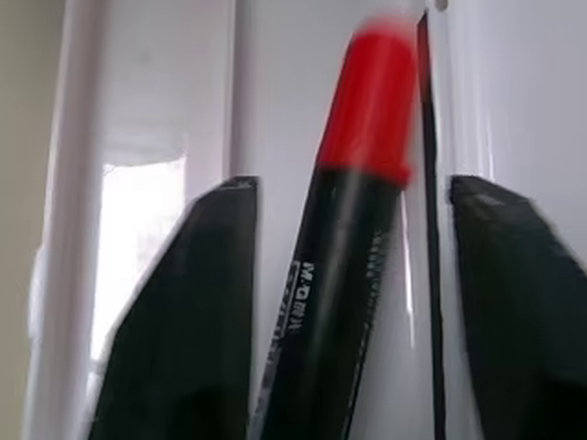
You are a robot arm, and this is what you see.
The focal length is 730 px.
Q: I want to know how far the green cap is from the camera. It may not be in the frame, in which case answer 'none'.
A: none
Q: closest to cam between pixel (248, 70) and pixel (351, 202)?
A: pixel (351, 202)
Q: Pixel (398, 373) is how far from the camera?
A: 15.9 centimetres
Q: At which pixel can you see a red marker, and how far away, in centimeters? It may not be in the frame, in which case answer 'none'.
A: (364, 116), 15.2 centimetres
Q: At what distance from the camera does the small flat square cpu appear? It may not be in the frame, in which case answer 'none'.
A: none
